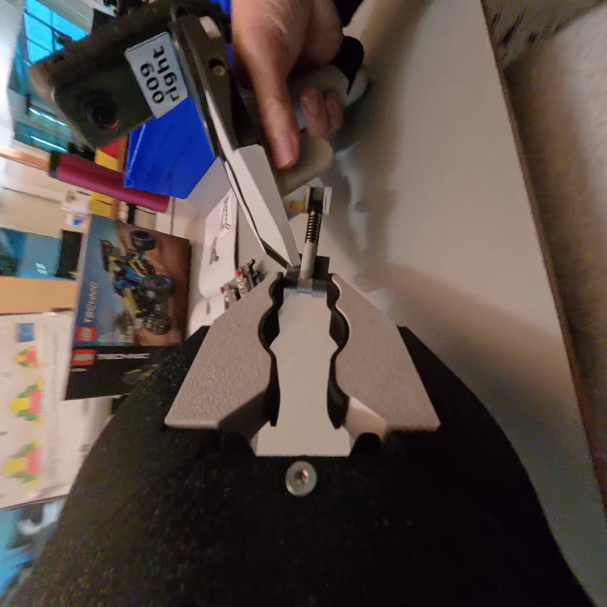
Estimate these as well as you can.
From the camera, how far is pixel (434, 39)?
154 mm

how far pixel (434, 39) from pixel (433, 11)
20 mm

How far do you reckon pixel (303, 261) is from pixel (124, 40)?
165 mm

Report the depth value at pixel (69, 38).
4698 mm

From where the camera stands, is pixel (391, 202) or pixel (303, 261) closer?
pixel (303, 261)

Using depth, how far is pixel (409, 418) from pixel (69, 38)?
8033 mm

